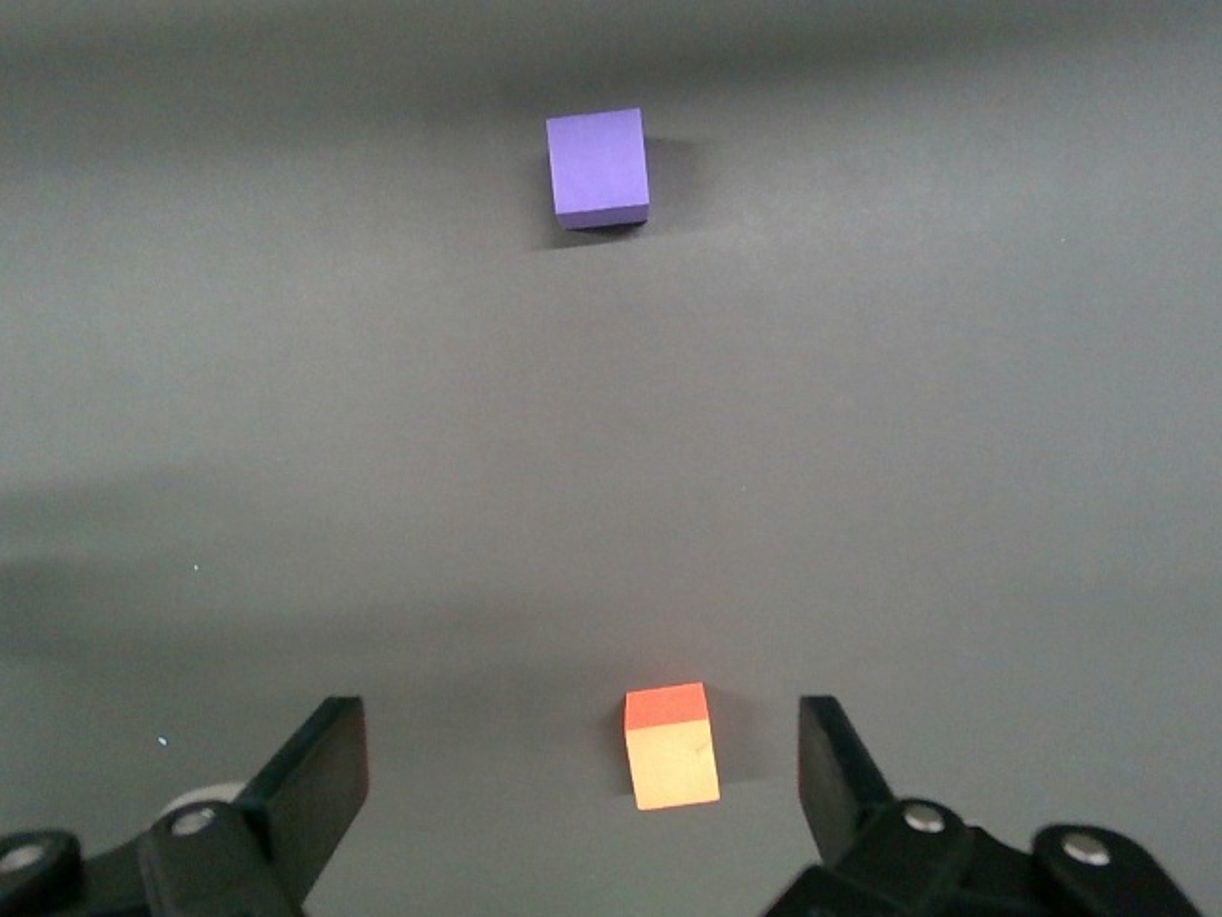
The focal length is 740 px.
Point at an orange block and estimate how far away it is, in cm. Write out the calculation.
Pixel: (671, 747)
Edges: (662, 688), (678, 807)
Size in the image = √((678 − 662)² + (807 − 688)²) = 120 px
Physical size ≈ 8.5 cm
Distance from the camera = focal length × physical size / size in the image = 740 × 8.5 / 120 = 52.4 cm
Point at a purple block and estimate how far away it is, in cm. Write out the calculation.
Pixel: (598, 169)
Edges: (593, 114), (604, 228)
Size in the image = √((604 − 593)² + (228 − 114)²) = 115 px
Physical size ≈ 7.4 cm
Distance from the camera = focal length × physical size / size in the image = 740 × 7.4 / 115 = 47.6 cm
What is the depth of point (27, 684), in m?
0.60
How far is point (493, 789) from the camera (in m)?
0.60
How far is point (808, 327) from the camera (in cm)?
54.2
